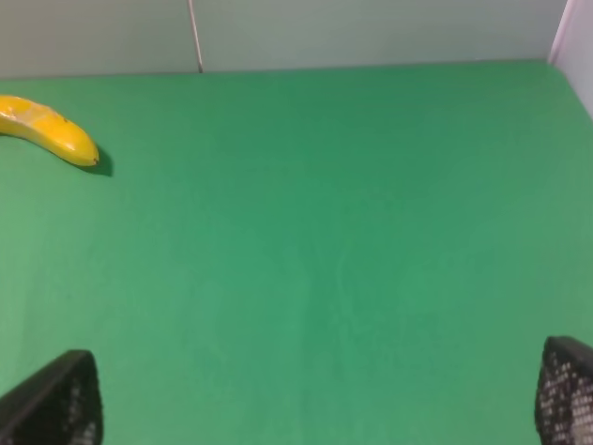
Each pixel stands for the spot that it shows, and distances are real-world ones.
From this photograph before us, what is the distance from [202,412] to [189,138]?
0.959 ft

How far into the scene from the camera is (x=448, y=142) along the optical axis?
0.564 m

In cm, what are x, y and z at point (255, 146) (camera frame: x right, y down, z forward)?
(-4.0, -7.5, 56.4)

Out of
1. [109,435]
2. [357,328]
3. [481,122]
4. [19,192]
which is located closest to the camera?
[109,435]

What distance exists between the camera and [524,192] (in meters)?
0.513

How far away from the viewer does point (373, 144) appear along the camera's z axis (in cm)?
56.5

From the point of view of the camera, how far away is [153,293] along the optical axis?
17.46 inches

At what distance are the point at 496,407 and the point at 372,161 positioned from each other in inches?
10.08

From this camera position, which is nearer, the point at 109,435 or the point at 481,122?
the point at 109,435

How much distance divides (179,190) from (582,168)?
372mm

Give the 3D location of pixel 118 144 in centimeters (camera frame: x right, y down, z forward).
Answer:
(-17.6, -7.8, 57.0)

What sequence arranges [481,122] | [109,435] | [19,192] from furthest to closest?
[481,122]
[19,192]
[109,435]

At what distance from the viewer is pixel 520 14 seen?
616 millimetres

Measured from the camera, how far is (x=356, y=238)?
0.478 m

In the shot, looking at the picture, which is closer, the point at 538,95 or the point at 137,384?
the point at 137,384

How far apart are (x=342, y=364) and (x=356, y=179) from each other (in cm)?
19.3

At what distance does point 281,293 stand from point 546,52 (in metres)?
0.438

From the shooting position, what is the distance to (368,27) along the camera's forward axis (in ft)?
2.030

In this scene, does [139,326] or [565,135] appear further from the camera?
[565,135]

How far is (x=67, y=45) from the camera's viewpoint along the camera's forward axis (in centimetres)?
62.2

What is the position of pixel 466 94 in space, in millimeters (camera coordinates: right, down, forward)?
(183, -138, 620)

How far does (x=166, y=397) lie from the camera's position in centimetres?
38.3

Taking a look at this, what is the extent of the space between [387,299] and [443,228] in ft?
0.299
